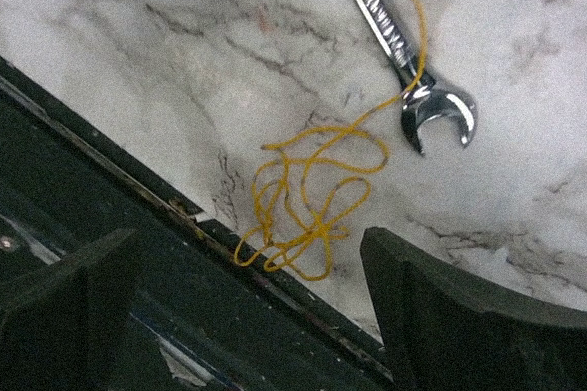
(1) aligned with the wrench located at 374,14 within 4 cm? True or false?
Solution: false
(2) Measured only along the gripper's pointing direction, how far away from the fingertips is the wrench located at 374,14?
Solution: 7.2 cm
